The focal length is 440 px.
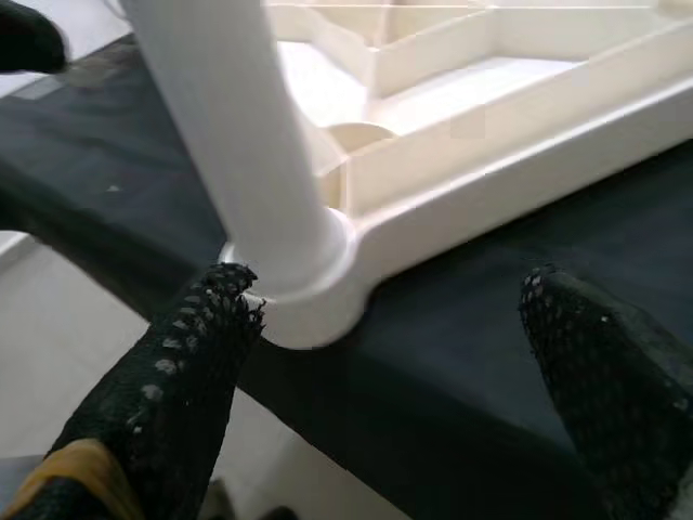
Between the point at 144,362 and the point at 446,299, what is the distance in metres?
0.136

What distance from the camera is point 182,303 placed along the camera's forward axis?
7.7cm

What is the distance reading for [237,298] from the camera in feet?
0.288

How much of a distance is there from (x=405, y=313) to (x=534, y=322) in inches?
3.51

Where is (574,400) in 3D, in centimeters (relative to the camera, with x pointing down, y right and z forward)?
(2.6, 4.1, 7.8)

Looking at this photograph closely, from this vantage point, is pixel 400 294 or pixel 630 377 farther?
pixel 400 294

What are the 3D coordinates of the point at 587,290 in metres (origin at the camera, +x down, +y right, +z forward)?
(0.007, 0.045, 0.081)

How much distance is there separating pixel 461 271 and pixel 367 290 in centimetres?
4.1

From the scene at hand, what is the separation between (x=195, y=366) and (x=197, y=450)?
1.3cm

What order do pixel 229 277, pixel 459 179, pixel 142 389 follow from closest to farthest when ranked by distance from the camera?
pixel 142 389 → pixel 229 277 → pixel 459 179

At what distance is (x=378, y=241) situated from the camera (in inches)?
6.80

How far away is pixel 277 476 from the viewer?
2.677 ft

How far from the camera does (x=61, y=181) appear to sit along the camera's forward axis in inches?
13.39

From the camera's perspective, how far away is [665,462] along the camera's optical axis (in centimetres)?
6.1

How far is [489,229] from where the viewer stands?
7.48 inches

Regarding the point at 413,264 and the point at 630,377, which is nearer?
the point at 630,377

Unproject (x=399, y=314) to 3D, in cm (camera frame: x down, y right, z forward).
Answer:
(2.5, 2.1, 18.0)

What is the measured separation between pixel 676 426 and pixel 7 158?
0.475 meters

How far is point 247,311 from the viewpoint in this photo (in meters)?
0.091

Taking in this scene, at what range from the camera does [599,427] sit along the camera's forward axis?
0.071 metres

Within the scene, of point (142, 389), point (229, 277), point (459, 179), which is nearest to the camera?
point (142, 389)

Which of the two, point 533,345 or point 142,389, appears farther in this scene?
point 533,345

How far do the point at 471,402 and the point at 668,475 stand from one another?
9.7cm
